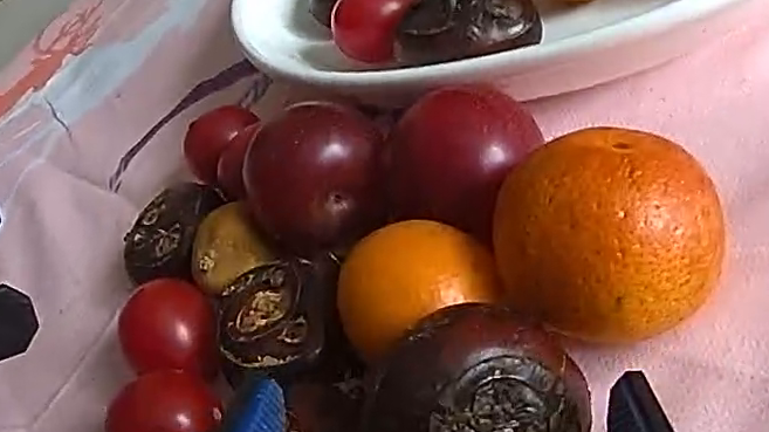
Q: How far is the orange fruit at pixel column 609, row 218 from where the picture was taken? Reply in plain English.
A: Estimated at 12.5 cm.
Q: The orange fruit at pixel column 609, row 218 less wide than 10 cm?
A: yes
